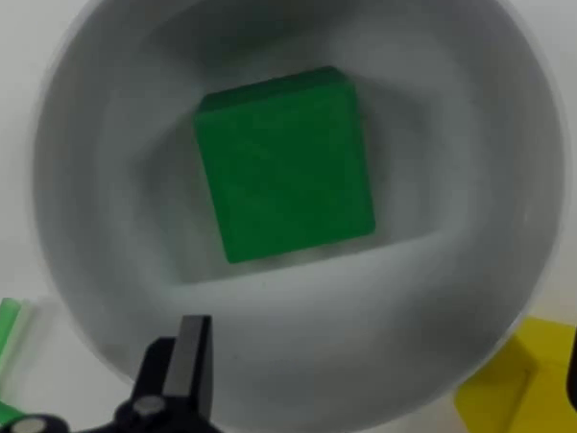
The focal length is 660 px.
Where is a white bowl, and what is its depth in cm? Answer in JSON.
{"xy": [359, 321], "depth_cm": 27.6}
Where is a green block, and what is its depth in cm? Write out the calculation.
Location: (278, 127)
Edge pixels: (208, 182), (363, 147)
Size in pixels = sqrt((363 - 208)^2 + (182 - 147)^2) = 159 px
Physical size ≈ 5.0 cm
Depth = focal length * physical size / size in pixels = 660 * 5.0 / 159 = 20.8 cm
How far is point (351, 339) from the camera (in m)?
0.27
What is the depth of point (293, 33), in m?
0.24
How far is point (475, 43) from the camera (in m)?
0.20
